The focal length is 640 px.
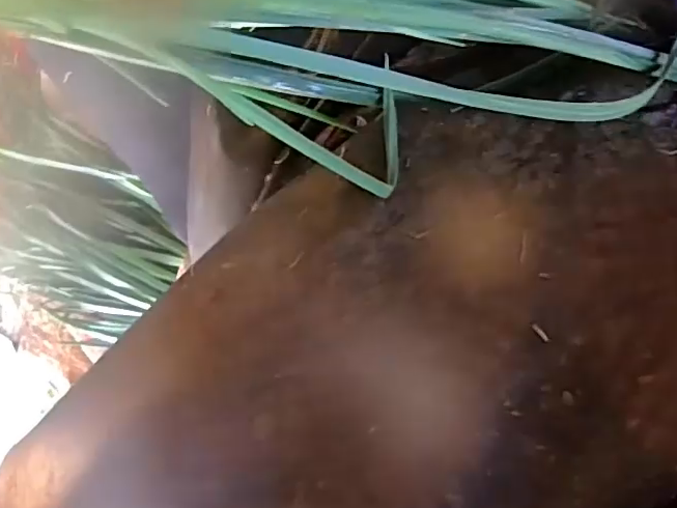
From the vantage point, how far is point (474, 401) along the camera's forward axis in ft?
0.598

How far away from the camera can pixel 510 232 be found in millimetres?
215

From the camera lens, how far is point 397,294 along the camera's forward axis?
0.217 metres

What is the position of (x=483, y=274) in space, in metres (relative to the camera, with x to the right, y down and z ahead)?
(0.048, 0.008, 0.208)

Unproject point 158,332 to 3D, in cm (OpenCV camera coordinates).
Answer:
(-6.8, 3.2, 23.7)

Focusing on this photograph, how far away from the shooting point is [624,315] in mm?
183

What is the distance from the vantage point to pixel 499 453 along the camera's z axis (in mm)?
171

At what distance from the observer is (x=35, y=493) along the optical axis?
0.194 metres

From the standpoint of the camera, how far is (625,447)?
0.523 ft

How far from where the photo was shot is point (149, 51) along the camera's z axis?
8.69 inches

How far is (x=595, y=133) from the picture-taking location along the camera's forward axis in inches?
9.11
